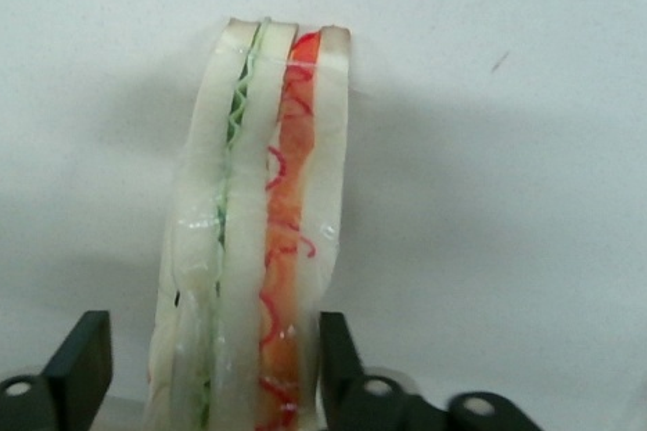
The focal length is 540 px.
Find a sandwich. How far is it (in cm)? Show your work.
Location: (252, 265)
Opposite edges: (162, 249), (334, 265)
Size in pixels = sqrt((334 - 162)^2 + (265 - 249)^2) = 173 px
Physical size: about 5.1 cm
Depth = focal length * physical size / size in pixels = 540 * 5.1 / 173 = 15.9 cm
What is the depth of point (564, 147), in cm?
21.8
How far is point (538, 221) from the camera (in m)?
0.227
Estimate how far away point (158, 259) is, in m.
0.229
